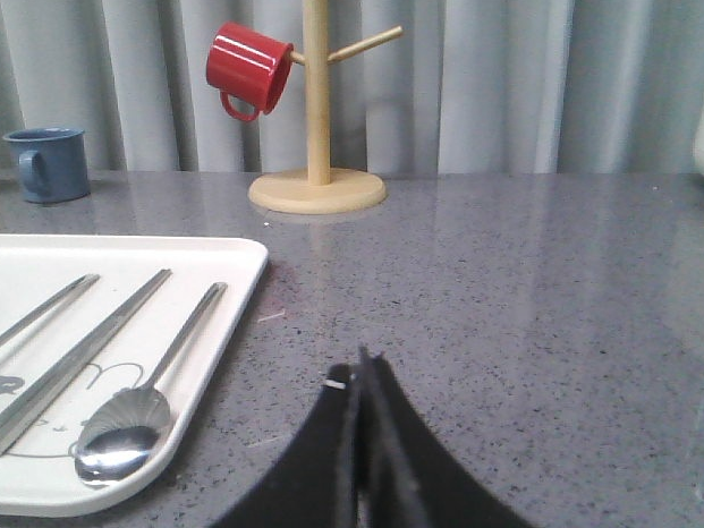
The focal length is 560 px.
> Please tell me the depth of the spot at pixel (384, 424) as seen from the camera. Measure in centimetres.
8.7
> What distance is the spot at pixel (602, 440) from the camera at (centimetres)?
24.8
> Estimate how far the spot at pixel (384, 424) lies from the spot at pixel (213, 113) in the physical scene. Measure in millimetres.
640
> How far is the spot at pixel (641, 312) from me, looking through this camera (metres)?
0.356
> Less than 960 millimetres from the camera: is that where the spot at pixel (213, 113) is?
yes
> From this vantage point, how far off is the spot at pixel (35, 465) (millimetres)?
236
